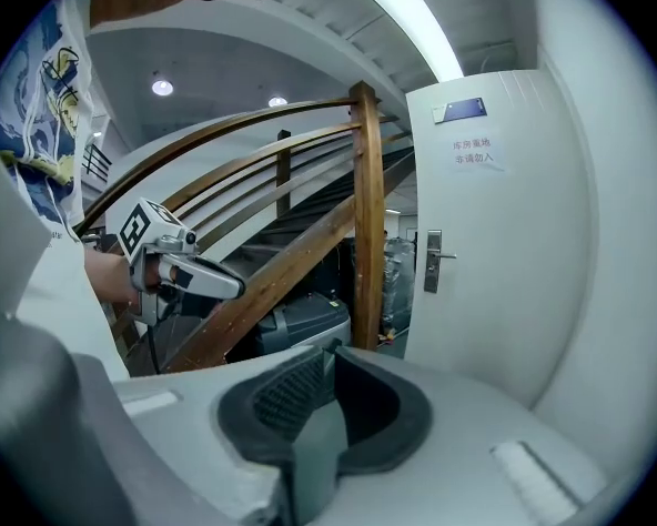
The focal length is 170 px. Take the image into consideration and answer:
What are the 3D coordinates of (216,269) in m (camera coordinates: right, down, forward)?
(-0.163, 0.009, 0.218)

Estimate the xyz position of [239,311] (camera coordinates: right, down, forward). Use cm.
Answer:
(-43.5, 23.5, 74.3)

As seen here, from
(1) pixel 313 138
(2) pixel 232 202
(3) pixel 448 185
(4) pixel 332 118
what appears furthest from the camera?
(4) pixel 332 118

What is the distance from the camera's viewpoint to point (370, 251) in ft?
3.653

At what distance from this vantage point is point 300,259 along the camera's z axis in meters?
0.935

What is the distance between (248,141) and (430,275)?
2537mm

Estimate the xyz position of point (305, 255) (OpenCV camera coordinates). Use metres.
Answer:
(-0.131, -0.042, 0.957)

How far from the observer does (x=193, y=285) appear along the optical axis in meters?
0.166

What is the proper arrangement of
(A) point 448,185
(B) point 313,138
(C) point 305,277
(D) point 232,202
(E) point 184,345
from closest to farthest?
(E) point 184,345
(A) point 448,185
(B) point 313,138
(C) point 305,277
(D) point 232,202

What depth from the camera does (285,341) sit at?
764mm

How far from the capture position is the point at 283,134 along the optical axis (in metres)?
1.998

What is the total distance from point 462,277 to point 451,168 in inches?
21.80

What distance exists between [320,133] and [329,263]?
1.100 meters

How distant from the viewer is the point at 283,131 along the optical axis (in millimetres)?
1981

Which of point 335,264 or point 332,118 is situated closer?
point 335,264

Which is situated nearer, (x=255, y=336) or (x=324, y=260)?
(x=255, y=336)

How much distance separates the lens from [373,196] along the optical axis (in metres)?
1.061

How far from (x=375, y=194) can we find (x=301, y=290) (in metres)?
0.856

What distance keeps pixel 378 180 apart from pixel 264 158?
782 mm

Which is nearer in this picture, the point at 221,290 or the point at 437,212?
the point at 221,290

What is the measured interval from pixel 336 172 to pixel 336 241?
2.152 m

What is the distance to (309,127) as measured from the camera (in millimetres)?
2292

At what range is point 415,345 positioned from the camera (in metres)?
0.912
